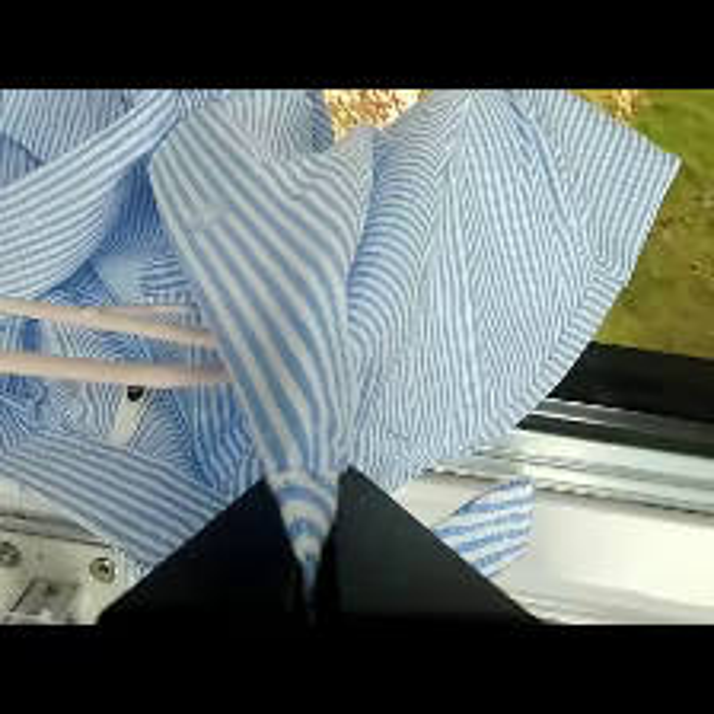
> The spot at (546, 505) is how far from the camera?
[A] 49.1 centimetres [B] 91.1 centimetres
A
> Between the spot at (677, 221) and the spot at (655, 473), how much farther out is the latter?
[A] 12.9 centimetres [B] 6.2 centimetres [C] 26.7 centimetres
B
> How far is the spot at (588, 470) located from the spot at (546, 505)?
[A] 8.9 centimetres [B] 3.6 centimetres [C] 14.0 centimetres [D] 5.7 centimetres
B
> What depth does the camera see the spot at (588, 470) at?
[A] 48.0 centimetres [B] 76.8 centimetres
A
